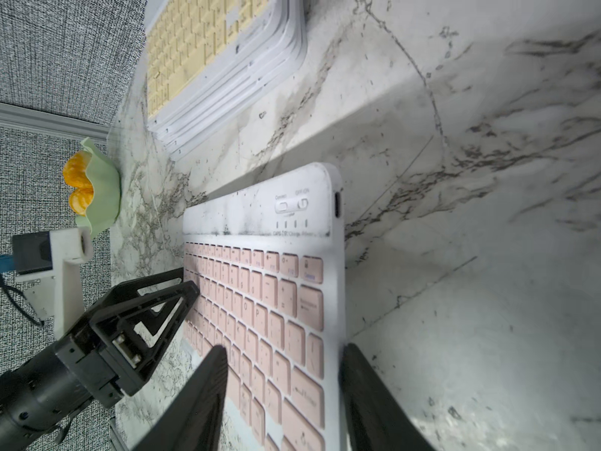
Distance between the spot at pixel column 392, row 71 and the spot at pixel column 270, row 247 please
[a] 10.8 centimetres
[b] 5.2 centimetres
[a]
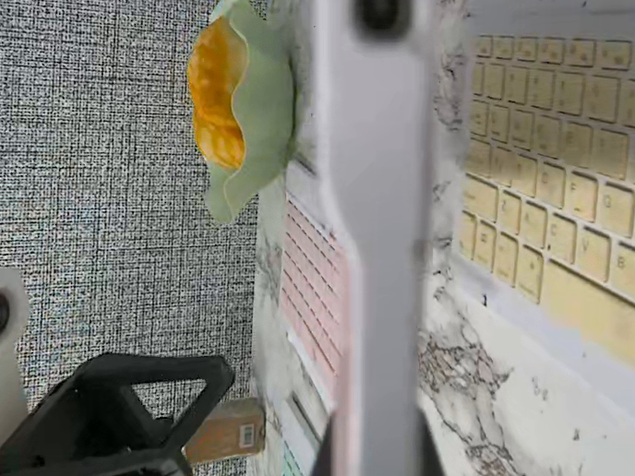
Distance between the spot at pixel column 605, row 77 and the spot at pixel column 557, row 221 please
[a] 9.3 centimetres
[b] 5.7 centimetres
[b]
